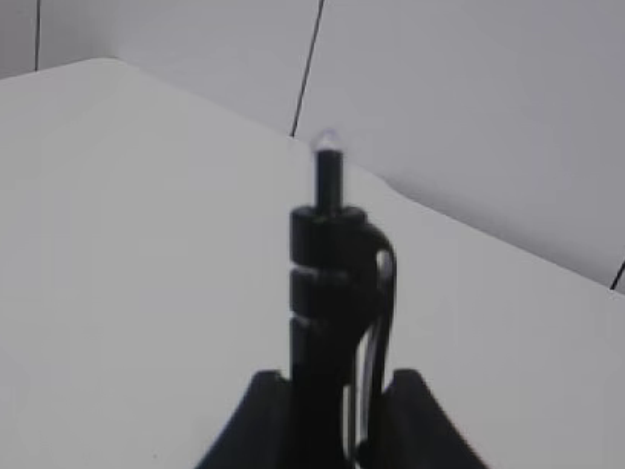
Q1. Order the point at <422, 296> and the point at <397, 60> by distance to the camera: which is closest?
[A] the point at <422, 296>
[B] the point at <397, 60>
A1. A

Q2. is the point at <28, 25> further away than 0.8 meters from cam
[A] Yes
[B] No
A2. A

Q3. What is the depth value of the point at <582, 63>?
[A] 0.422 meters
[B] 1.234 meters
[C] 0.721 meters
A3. C

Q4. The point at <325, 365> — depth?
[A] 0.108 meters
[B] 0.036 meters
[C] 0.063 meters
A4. A

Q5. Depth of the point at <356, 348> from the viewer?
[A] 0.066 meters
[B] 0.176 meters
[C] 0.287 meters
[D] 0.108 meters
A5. D

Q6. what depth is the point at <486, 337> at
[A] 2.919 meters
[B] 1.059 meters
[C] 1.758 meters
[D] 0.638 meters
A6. D

